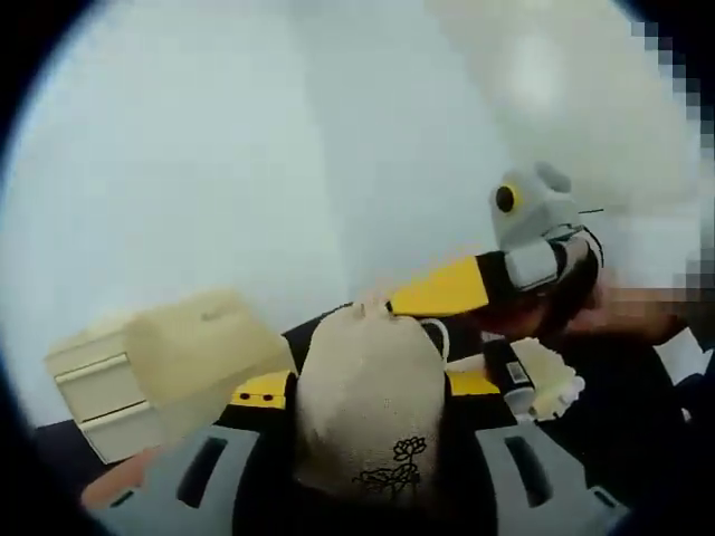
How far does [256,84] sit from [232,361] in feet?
2.453

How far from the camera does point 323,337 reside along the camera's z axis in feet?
0.340

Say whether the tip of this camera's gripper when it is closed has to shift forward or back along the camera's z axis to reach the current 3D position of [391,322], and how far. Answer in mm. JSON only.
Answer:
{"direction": "back", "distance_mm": 21}

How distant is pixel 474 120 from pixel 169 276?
72.5cm

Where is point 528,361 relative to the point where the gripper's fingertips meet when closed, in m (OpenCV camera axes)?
(0.180, 0.048, 0.068)

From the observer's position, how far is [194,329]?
31.2 cm

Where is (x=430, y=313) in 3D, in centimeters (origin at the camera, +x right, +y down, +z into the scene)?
(3.2, 2.1, 10.7)

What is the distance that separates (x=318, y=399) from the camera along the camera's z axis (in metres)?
0.078

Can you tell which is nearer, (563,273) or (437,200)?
(563,273)

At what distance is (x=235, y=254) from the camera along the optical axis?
468mm

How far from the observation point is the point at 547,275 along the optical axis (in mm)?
100

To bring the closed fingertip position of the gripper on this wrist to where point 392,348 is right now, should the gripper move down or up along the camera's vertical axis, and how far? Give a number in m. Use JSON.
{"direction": "up", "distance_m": 0.018}

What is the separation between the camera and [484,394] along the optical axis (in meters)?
0.076

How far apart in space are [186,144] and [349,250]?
546 millimetres

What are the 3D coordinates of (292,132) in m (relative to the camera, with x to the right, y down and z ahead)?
(-0.215, -0.418, 0.613)

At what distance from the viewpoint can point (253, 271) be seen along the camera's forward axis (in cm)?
49.9

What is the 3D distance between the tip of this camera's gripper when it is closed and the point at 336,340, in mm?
33

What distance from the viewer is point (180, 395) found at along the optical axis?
0.583 feet

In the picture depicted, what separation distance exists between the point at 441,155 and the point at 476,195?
0.125 m

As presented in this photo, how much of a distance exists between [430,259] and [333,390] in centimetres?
52.9

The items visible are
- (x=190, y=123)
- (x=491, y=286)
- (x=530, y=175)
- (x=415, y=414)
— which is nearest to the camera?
(x=415, y=414)

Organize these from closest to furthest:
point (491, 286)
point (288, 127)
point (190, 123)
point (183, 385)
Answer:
point (491, 286)
point (183, 385)
point (190, 123)
point (288, 127)

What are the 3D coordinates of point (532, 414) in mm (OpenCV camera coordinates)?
(137, 117, 126)

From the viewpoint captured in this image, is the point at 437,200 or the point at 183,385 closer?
the point at 183,385

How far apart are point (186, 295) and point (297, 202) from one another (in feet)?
1.255

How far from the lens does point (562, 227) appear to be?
0.395 feet

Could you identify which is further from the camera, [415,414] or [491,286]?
[491,286]
